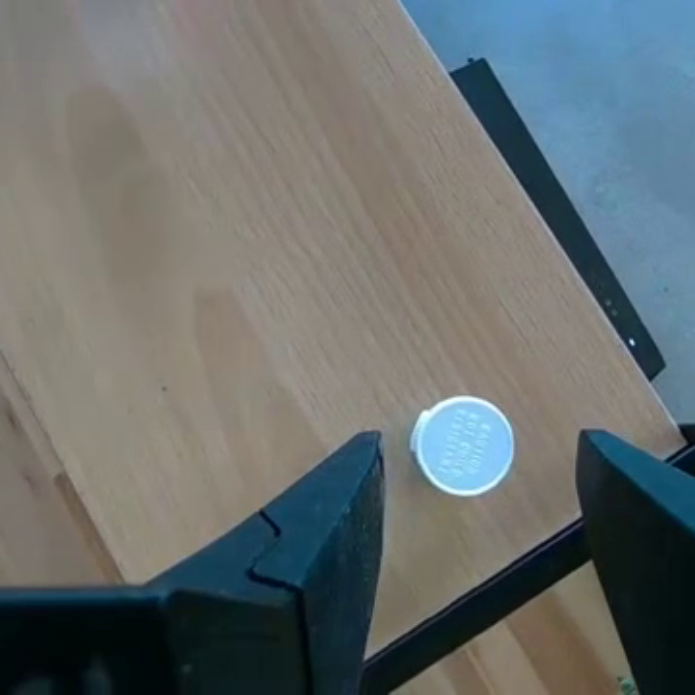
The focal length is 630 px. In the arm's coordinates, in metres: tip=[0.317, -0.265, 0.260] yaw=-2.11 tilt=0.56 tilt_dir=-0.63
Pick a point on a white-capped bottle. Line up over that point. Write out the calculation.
White-capped bottle: at (464, 448)
Going straight down, the gripper lands at: (460, 459)
Error right in the image ~ 0.002 m
Error up in the image ~ 0.003 m
Image right, in the arm's axes = (cos(yaw), sin(yaw)) = (cos(-2.11), sin(-2.11)) = (-0.513, -0.858)
Image up, in the arm's axes = (-sin(yaw), cos(yaw)) = (0.858, -0.513)
Move = error right * image right + error up * image up = 0.002 * (-0.513, -0.858) + 0.003 * (0.858, -0.513) = (0.002, -0.003) m
Target = tip + move = (0.317, -0.265) + (0.002, -0.003) = (0.319, -0.268) m
Length of the move = sqrt(0.002**2 + (-0.003)**2) = 0.004 m
Lined up before the move (within 0.02 m)? 0.004 < 0.02, so yes
